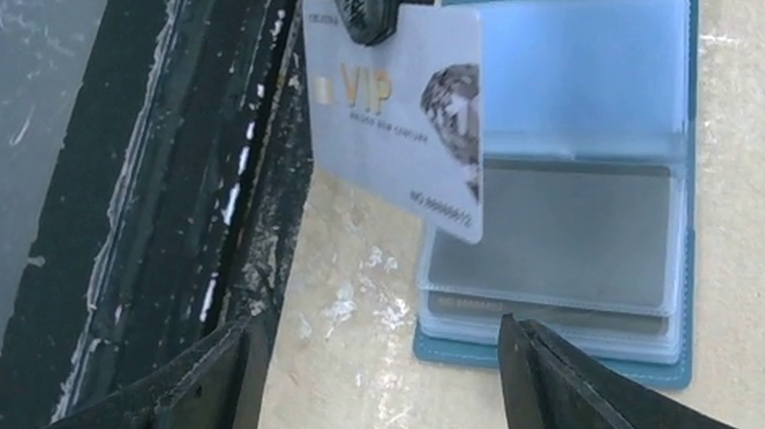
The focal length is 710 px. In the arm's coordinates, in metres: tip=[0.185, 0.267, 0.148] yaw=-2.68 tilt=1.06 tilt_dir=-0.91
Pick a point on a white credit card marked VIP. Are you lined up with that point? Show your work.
White credit card marked VIP: pixel (391, 91)
Spot straight below the gripper: (500, 372)
Offset right in the picture: about -0.003 m
Offset up in the picture: about 0.068 m
Picture right, in the arm's axes = (cos(yaw), sin(yaw)) = (cos(-2.68), sin(-2.68)) = (-0.895, -0.445)
Picture up, in the arm's axes = (-sin(yaw), cos(yaw)) = (0.445, -0.895)
Move = offset right * picture right + offset up * picture up = -0.003 * (-0.895, -0.445) + 0.068 * (0.445, -0.895) = (0.033, -0.060) m
Target = tip + move = (0.185, 0.267) + (0.033, -0.060) = (0.218, 0.207) m
Distance to move = sqrt(0.033^2 + (-0.060)^2) = 0.068 m
Lined up (within 0.02 m)? 0.068 >= 0.02, so no
